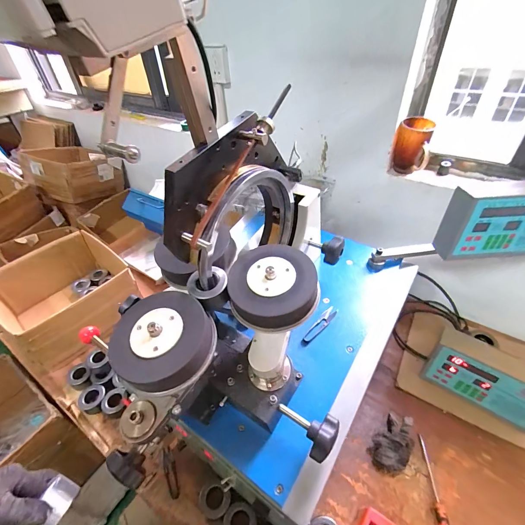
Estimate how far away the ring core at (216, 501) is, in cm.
57.1
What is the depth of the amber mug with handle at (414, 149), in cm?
75.6
